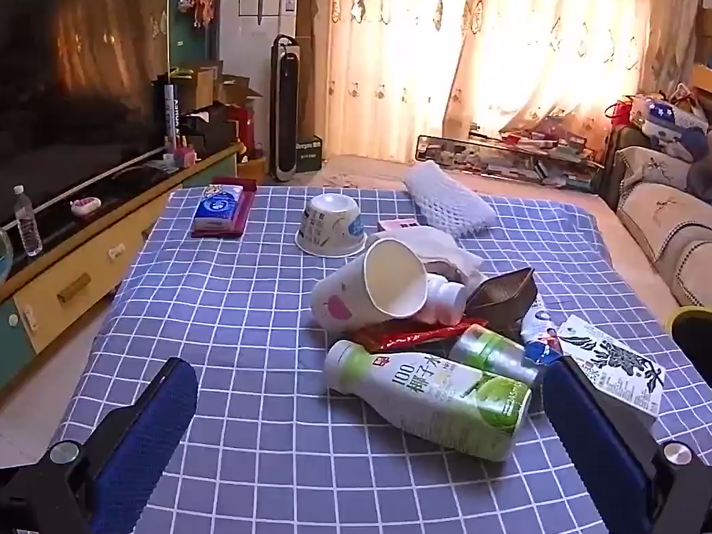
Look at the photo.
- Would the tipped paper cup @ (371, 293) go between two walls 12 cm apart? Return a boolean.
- true
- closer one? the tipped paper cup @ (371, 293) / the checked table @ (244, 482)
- the checked table
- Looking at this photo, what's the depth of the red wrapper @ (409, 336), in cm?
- 32.7 cm
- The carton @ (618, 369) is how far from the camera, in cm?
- 31.0 cm
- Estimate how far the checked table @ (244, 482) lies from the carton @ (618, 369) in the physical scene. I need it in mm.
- 313 mm
